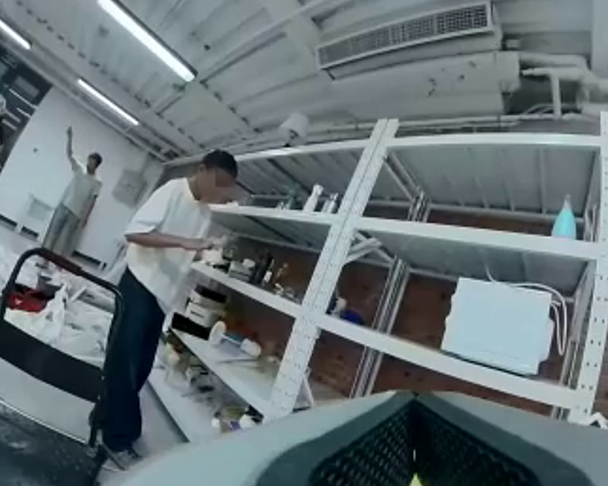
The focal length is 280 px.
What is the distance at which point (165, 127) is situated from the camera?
15.800 ft

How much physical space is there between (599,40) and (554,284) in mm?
1312

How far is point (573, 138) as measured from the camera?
643 millimetres

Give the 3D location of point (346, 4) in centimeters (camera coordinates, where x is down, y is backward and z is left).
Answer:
(-161.7, -163.2, -16.5)

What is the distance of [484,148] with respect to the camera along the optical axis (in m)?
0.93

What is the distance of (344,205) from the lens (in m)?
1.23

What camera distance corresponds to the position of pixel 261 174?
7.615ft

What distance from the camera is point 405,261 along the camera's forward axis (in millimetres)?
1487

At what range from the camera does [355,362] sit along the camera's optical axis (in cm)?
157.3

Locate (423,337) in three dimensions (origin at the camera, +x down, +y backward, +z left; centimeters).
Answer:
(50.4, -134.4, -60.0)

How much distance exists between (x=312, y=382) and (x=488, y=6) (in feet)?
7.48

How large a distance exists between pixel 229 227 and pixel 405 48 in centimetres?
200.3

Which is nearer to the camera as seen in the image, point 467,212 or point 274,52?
point 467,212

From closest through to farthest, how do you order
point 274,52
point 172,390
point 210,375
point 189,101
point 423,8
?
1. point 423,8
2. point 172,390
3. point 210,375
4. point 274,52
5. point 189,101

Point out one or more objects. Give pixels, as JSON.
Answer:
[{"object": "person", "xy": [157, 286]}]

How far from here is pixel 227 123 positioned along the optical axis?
13.028ft

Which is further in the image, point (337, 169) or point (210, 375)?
point (210, 375)

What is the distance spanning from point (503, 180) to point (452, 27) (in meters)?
0.91
